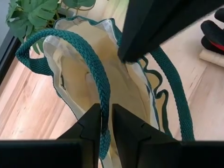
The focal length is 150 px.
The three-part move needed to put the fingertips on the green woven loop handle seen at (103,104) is 0.003 meters left, 0.010 meters up and 0.007 meters back.
